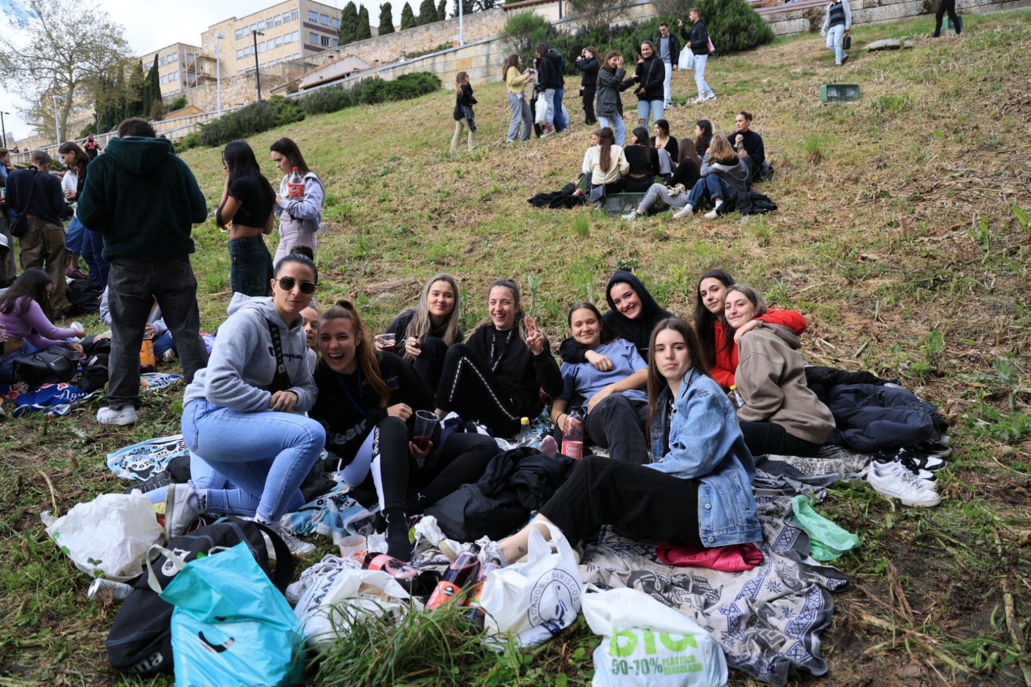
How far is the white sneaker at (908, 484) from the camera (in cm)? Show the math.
Opposite edges: (871, 461), (937, 505)
Actual span across the line of sight ≈ 41.3 cm
Span in the image = √((937 - 871)² + (505 - 461)²) = 79 px
Focal length ≈ 700 px
Distance = focal length · actual span / span in the image = 700 · 41.3 / 79 = 365.9 cm
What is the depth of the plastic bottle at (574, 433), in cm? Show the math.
Opposite edges: (573, 409), (573, 459)
Actual span across the line of sight ≈ 30.6 cm
Span in the image = 459 - 409 = 50 px
Distance = focal length · actual span / span in the image = 700 · 30.6 / 50 = 428.4 cm
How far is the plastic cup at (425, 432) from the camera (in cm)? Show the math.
Opposite edges: (424, 410), (424, 449)
Actual span across the line of sight ≈ 21.7 cm
Span in the image = 449 - 410 = 39 px
Distance = focal length · actual span / span in the image = 700 · 21.7 / 39 = 389.5 cm
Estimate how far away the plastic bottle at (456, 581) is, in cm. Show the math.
Opposite edges: (473, 543), (432, 610)
Actual span across the line of sight ≈ 32.5 cm
Span in the image = √((473 - 432)² + (610 - 543)²) = 79 px
Distance = focal length · actual span / span in the image = 700 · 32.5 / 79 = 288.0 cm
